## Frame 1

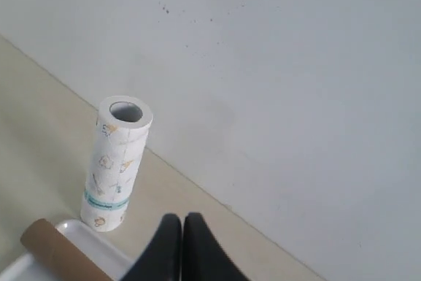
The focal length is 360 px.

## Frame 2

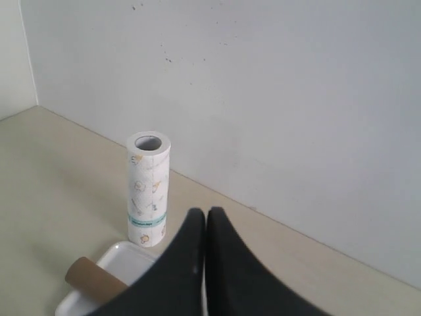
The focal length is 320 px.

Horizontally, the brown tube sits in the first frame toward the left.
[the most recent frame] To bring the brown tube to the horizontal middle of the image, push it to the right.
